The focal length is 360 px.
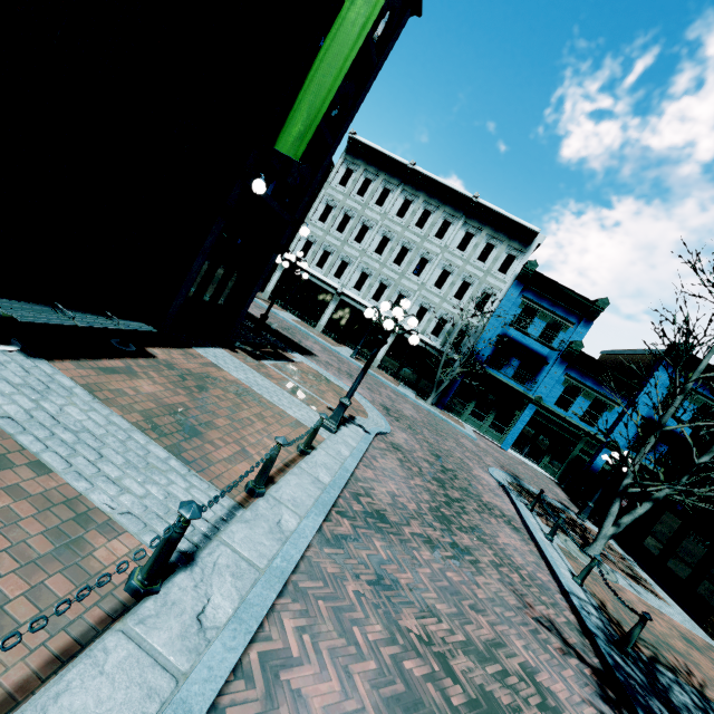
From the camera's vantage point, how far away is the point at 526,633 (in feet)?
18.8

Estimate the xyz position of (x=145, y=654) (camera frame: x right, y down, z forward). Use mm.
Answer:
(-1515, 2131, 2559)

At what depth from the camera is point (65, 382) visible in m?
4.87

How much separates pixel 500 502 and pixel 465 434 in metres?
9.62

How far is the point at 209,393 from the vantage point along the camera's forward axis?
7.06m

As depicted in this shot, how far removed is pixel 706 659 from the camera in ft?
28.8

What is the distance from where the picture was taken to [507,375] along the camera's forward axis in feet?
75.0

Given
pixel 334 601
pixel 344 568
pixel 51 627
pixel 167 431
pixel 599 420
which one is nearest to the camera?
pixel 51 627

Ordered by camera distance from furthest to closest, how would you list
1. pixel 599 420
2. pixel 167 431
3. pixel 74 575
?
pixel 599 420 > pixel 167 431 > pixel 74 575

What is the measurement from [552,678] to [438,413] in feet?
57.4

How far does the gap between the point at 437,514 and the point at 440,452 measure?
5.76m

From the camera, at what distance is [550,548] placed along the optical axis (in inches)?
390

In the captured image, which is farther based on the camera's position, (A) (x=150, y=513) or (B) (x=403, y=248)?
(B) (x=403, y=248)

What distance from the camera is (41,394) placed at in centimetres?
440

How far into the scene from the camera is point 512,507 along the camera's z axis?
1227 cm

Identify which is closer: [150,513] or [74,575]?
[74,575]

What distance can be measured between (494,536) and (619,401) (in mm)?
6527

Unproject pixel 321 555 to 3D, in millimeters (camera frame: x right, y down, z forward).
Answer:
(-468, 2639, 4758)

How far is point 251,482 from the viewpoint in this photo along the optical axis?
195 inches

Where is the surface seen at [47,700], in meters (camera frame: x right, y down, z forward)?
(-1.81, 2.01, 2.09)

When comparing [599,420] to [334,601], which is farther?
[599,420]

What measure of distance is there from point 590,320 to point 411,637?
24234 millimetres

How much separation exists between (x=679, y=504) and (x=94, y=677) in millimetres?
19210
